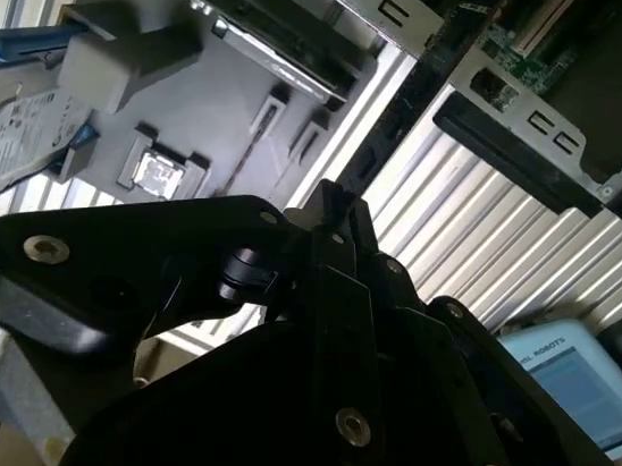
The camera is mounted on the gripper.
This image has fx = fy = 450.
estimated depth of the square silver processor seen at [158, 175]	36.3 centimeters
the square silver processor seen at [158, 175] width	3.6 centimeters
